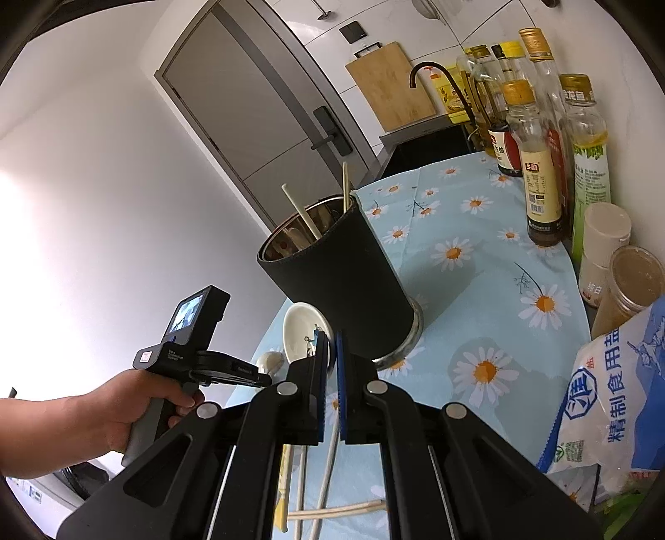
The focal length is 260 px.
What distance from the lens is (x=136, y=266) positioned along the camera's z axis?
106.3cm

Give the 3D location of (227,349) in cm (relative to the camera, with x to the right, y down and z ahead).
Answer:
(-63.8, 46.2, 145.0)

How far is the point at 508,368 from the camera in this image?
6.98 inches

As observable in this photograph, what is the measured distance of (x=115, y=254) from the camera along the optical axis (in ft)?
3.167

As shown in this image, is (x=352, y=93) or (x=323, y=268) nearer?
(x=323, y=268)

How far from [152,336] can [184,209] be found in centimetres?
75.5

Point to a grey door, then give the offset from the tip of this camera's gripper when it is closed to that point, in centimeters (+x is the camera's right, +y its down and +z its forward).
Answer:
[257, 116], offset (-39.2, -89.6, 102.5)

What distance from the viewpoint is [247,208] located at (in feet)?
5.431

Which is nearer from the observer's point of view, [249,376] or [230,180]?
[249,376]

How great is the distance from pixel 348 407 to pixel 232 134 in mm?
1602

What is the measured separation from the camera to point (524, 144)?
0.602ft

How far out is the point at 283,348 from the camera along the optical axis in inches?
14.88

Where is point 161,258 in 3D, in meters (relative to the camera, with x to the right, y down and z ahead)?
(-0.930, -0.094, 1.184)

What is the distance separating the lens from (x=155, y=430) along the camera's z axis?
153 millimetres

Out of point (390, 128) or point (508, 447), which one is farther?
point (390, 128)

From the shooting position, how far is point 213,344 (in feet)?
4.537

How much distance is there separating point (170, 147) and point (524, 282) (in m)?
1.770
